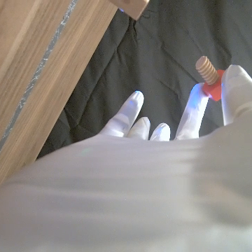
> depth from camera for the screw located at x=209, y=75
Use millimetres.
About 114 millimetres.
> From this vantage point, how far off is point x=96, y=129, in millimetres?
Depth: 595 millimetres.
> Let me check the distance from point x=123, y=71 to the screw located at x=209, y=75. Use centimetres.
The distance is about 47.9 centimetres.
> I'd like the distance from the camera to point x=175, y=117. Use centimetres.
Close to 60.9 centimetres.
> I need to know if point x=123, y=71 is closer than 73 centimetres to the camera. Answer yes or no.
yes
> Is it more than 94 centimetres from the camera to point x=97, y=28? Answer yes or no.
no
